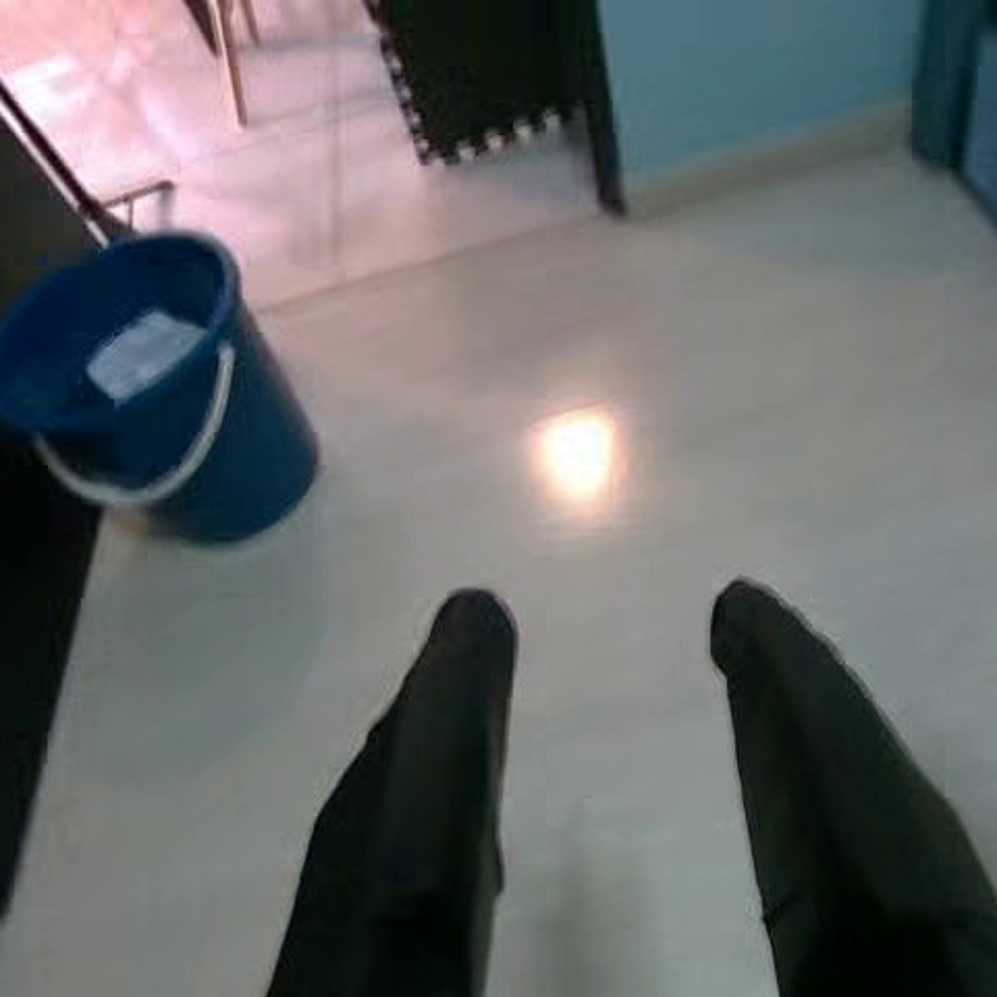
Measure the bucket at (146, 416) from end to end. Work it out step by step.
True span ≈ 33.1 cm
Edge pixels: (76, 266), (204, 541)
Apparent span = √((204 - 76)² + (541 - 266)²) = 303 px
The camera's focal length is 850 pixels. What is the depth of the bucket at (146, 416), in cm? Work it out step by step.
Distance from the camera = focal length × true span / apparent span = 850 × 33.1 / 303 = 92.9 cm
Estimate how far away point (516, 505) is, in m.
0.93
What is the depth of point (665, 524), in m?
0.88
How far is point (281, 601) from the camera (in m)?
0.93
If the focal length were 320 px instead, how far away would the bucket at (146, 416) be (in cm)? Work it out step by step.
Distance from the camera = focal length × true span / apparent span = 320 × 33.1 / 303 = 35.0 cm
